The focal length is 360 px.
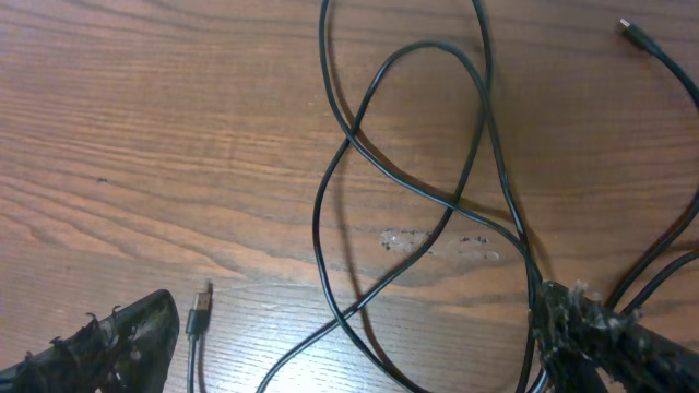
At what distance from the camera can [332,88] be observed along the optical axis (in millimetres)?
278

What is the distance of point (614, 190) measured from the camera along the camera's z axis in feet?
0.773

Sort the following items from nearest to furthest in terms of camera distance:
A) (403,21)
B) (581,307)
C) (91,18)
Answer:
(581,307)
(403,21)
(91,18)

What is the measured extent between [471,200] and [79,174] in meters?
0.329

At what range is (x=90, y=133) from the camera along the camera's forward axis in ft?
1.023

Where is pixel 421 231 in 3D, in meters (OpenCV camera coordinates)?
(0.053, 0.026, 0.254)

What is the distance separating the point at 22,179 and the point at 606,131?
18.89 inches

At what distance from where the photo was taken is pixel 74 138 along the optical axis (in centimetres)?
31.4

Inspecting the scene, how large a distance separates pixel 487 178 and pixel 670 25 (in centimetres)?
16.2

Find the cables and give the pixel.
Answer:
(406,180)

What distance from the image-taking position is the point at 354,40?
11.03 inches

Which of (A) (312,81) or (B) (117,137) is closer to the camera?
(A) (312,81)

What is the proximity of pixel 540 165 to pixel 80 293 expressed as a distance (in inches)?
14.78

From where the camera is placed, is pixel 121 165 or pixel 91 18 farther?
pixel 91 18

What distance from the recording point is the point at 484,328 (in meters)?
0.239

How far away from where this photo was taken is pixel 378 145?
266mm

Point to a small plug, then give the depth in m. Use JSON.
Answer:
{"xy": [200, 309], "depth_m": 0.273}

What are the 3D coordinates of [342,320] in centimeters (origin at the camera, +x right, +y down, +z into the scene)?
(-0.3, 8.9, 25.2)

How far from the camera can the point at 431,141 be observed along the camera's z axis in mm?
260
